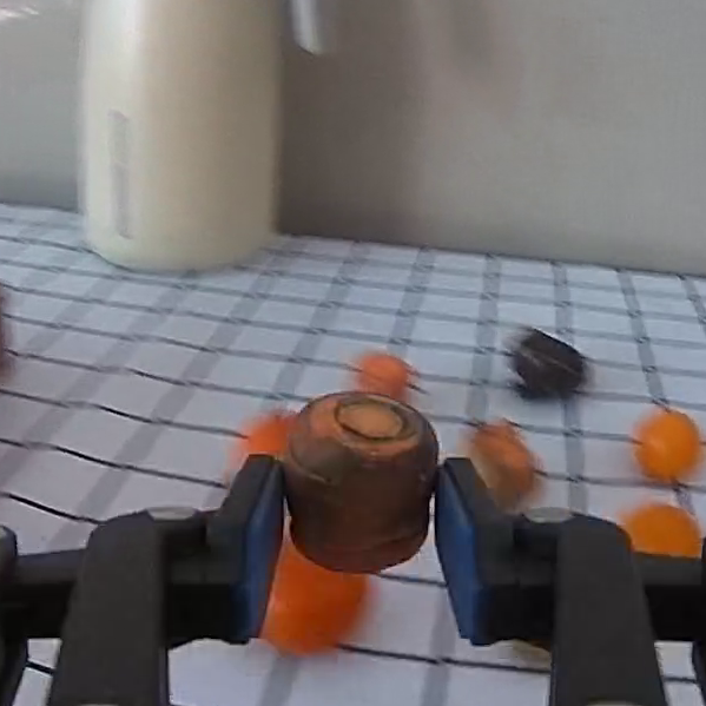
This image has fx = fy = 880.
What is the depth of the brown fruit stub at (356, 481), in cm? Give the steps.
Real size ~ 3.0 cm
Endpoints: (344, 571), (369, 393)
Size in pixels = sqrt((369 - 344)**2 + (571 - 393)**2) = 180 px
Depth = focal length * real size / size in pixels = 880 * 3.0 / 180 = 14.7 cm
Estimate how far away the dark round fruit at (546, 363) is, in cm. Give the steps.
Real size ~ 3.7 cm
Endpoints: (512, 363), (586, 363)
Size in pixels = 586 - 512 = 74 px
Depth = focal length * real size / size in pixels = 880 * 3.7 / 74 = 44.0 cm
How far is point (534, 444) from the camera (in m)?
0.40
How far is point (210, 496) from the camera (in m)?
0.34
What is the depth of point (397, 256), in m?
0.63
